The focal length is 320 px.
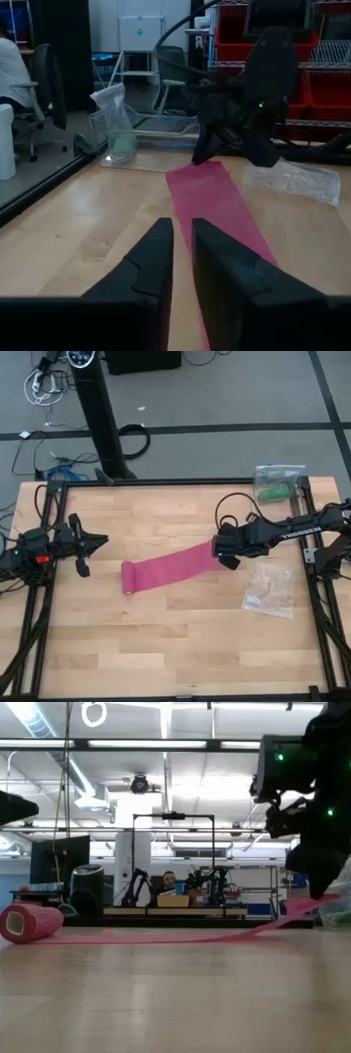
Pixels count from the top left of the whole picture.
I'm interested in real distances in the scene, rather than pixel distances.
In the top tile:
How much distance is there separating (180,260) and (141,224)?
0.10m

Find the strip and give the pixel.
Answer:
(215, 204)

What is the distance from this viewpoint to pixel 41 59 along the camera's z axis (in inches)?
115.11

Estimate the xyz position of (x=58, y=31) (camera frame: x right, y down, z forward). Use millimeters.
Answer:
(-1583, -1934, 4134)

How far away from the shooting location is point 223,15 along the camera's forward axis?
188.8 cm

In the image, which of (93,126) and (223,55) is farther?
(223,55)

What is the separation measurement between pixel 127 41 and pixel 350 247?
4.93 m

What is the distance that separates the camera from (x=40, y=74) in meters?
2.89

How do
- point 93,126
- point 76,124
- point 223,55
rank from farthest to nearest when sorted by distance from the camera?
point 76,124 > point 223,55 > point 93,126

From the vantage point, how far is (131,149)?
2.324 feet

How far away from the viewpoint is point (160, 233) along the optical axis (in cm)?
9.0

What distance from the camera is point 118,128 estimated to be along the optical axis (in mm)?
689

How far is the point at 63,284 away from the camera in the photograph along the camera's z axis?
0.33 m

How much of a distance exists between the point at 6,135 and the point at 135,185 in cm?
222.2

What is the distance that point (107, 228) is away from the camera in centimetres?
43.7

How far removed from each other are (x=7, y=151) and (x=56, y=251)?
2386mm

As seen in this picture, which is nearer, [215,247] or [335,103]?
[215,247]

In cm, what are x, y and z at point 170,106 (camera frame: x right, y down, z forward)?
(-6.3, -70.7, 326.5)
